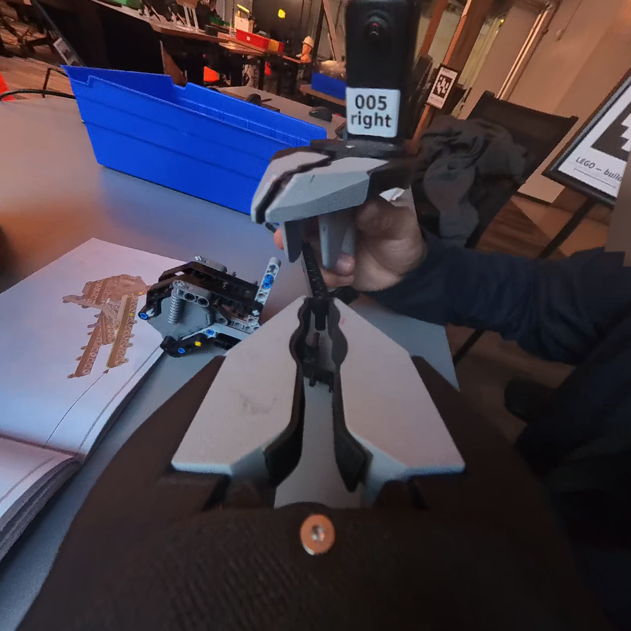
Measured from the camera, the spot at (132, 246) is 30.5 centimetres away.
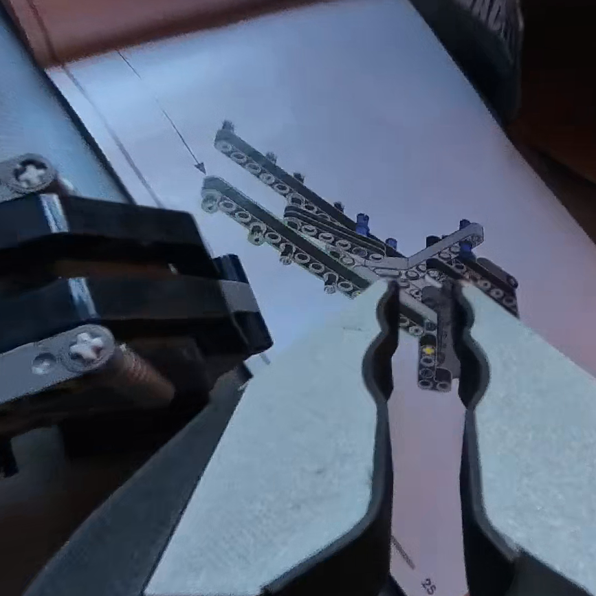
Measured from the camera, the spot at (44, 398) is 9.6 centimetres away.
